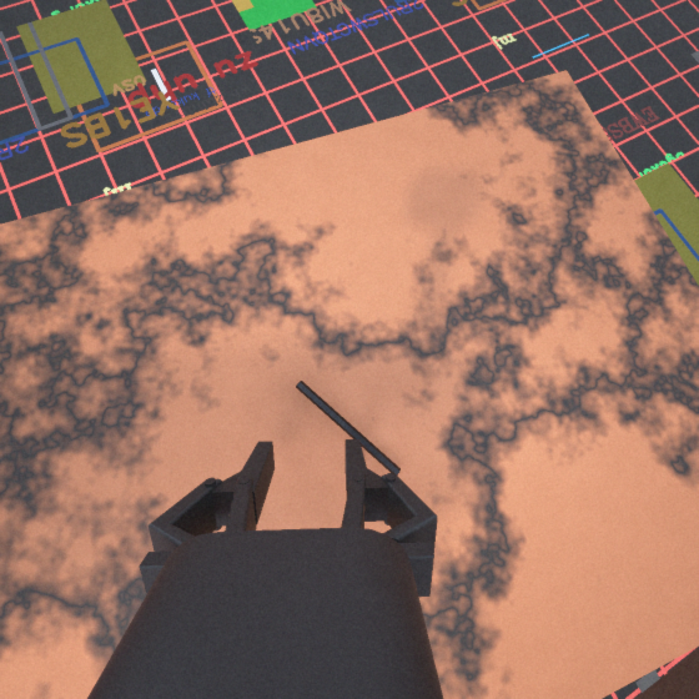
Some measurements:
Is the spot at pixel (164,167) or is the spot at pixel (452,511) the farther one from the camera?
the spot at pixel (164,167)
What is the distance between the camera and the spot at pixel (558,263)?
8.7 inches
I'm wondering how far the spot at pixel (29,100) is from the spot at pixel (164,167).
4.8 inches
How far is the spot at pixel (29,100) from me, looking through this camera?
9.0 inches
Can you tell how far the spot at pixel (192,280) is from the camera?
8.1 inches
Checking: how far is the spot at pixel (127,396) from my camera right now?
7.5 inches
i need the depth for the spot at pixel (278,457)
7.3 inches
